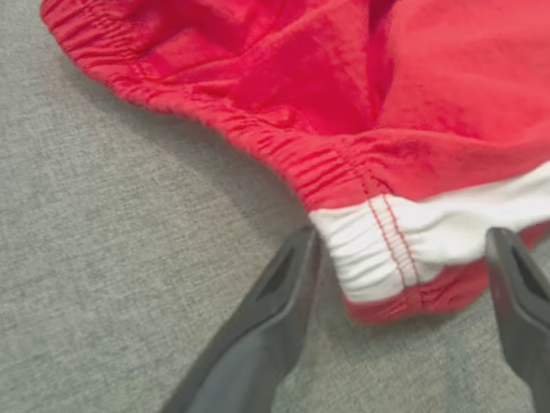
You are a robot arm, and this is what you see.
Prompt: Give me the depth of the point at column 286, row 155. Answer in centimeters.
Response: About 12.3 centimeters.

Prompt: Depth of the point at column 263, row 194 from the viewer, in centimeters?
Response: About 15.0 centimeters.

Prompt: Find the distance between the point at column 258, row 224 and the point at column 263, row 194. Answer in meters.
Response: About 0.011 meters.

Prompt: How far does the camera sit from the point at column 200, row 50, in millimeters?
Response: About 174 millimeters.

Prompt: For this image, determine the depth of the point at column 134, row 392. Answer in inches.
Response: About 4.6 inches.

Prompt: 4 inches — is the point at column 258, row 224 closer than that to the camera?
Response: No.

